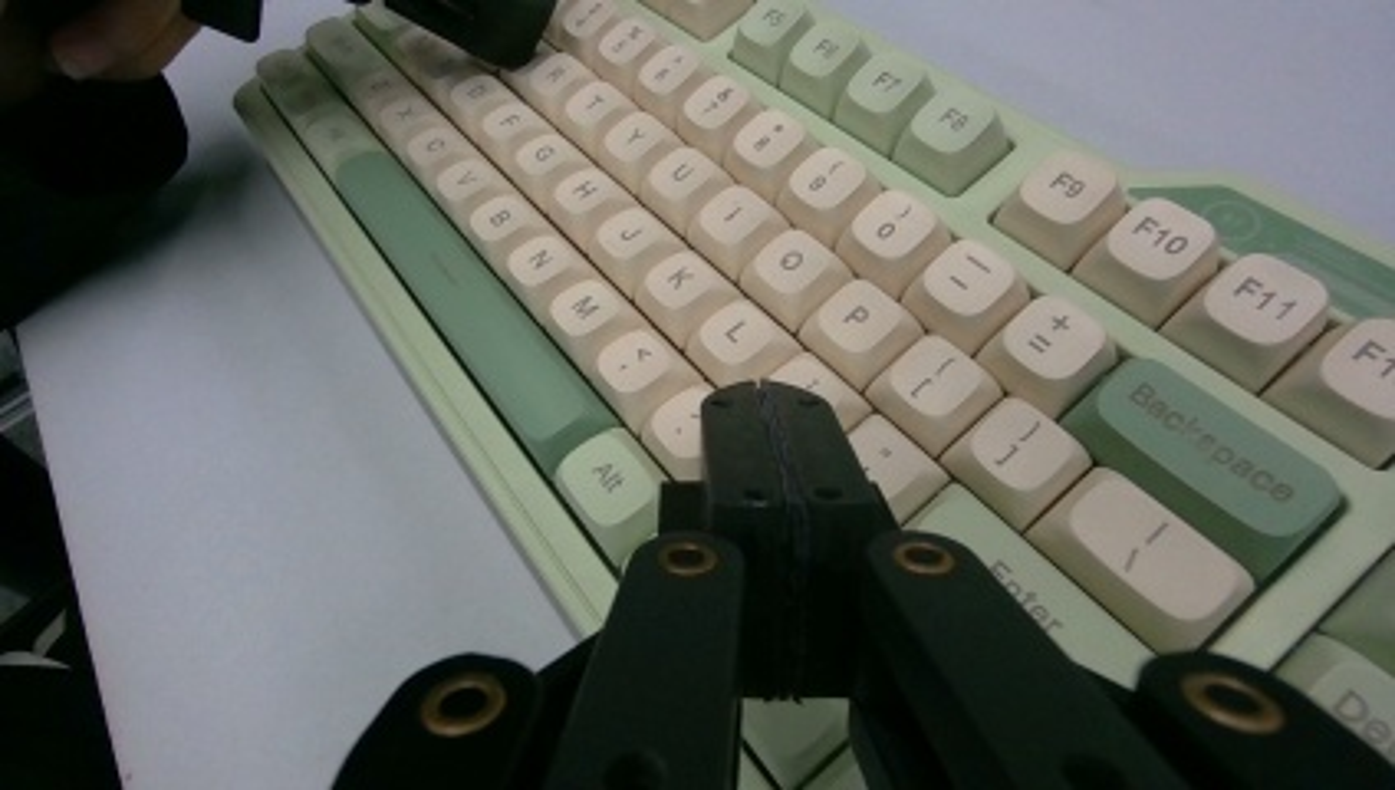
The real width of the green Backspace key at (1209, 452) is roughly 1.8 cm.
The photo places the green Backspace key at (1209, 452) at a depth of 11.0 cm.
